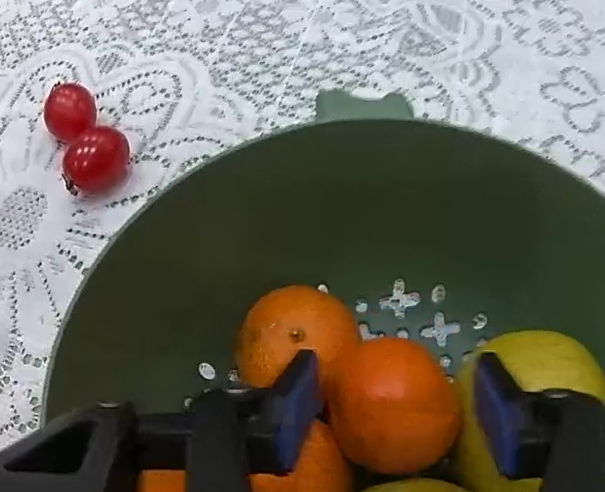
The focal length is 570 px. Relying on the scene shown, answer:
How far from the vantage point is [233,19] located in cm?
34.8

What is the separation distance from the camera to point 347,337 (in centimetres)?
20.0

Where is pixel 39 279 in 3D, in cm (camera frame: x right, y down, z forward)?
(-12.4, 1.6, 25.3)

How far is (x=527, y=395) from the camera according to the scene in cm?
10.3

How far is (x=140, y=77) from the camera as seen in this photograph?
32.1 centimetres

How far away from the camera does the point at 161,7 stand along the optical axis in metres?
0.355

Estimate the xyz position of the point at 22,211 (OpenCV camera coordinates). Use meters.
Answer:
(-0.144, -0.016, 0.271)

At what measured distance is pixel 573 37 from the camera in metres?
0.345

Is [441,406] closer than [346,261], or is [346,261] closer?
[441,406]

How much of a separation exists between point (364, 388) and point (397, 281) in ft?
0.275

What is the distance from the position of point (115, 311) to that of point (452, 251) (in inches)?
4.99

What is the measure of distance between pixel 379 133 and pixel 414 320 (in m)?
0.086

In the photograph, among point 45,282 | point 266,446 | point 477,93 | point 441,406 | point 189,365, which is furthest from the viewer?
point 477,93

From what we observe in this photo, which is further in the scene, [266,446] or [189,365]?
[189,365]

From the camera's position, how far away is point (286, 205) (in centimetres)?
20.2

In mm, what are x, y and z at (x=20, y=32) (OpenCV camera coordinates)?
(-201, -142, 350)

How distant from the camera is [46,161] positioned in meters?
0.287

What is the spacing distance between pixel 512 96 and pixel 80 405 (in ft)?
0.907

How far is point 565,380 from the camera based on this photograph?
6.31 inches

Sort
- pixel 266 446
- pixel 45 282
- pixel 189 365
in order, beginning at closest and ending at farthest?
pixel 266 446 < pixel 189 365 < pixel 45 282

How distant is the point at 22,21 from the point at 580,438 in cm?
41.6

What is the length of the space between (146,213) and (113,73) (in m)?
0.189

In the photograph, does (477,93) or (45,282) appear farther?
(477,93)
